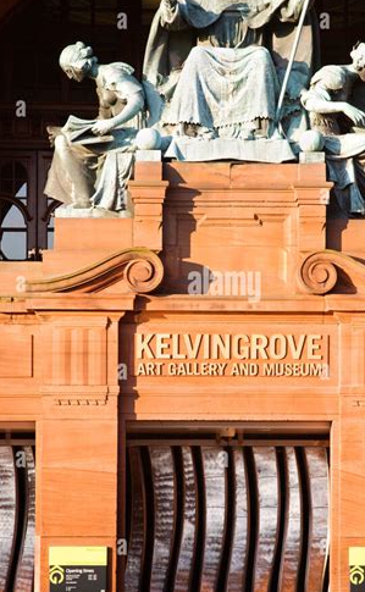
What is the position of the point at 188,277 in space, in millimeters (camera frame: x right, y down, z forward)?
(65, -193, 16649)

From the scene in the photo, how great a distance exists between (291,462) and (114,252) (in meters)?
3.13

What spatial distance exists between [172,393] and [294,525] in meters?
2.27

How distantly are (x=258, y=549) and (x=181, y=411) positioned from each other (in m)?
2.12

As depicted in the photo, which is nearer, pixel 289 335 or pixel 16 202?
pixel 289 335

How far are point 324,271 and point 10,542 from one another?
15.4 ft

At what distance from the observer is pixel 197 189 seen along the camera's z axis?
16.7 m

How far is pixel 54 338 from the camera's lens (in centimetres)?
1641

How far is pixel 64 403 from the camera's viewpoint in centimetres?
1639

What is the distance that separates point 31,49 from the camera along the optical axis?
27025mm

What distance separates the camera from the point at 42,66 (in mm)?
27000

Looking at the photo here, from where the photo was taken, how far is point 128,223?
54.9 ft

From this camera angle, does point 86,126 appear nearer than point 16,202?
Yes

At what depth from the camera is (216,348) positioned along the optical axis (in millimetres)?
16522

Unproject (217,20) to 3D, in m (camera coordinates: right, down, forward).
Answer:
(0.41, -3.19, 18.26)

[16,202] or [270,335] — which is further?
[16,202]

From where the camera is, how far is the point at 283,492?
1751 cm

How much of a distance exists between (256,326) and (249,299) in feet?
0.98

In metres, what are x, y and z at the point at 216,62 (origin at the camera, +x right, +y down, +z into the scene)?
(0.38, -2.60, 17.64)

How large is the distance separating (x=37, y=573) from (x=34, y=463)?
1.49m

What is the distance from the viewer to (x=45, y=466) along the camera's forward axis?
16.3m
